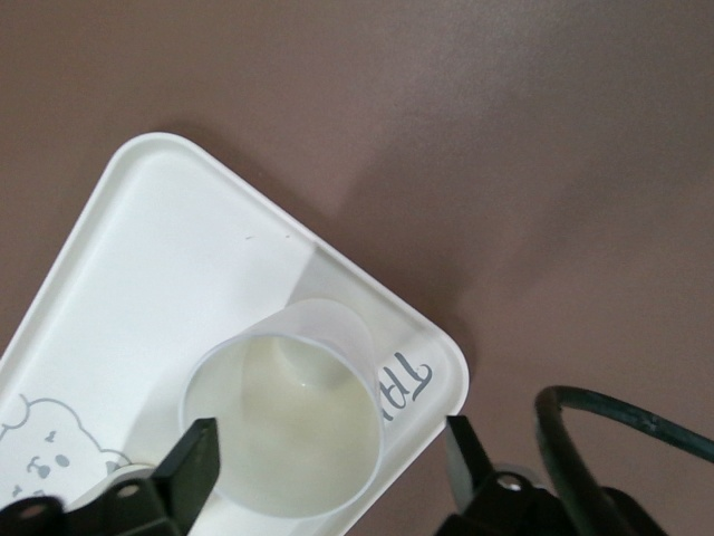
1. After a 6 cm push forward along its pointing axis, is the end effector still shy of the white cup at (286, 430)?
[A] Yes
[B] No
B
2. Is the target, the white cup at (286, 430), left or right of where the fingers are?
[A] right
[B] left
B
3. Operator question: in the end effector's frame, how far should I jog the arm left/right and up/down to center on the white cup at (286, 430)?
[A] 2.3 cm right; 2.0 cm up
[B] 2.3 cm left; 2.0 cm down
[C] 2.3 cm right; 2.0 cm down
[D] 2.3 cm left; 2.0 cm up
B
